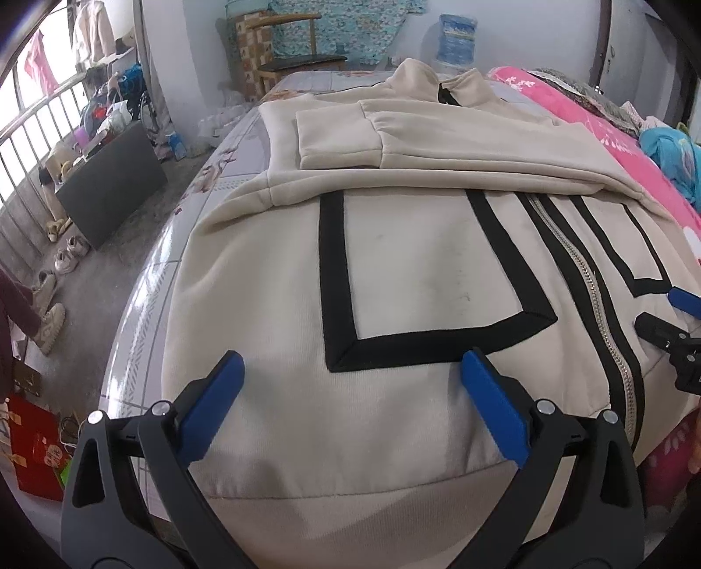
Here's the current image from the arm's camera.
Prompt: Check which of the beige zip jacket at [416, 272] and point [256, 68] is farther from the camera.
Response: point [256, 68]

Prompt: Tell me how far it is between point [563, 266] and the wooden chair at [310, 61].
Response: about 1.456 metres

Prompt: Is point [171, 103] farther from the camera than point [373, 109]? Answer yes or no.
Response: yes

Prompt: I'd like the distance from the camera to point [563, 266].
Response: about 0.132 metres

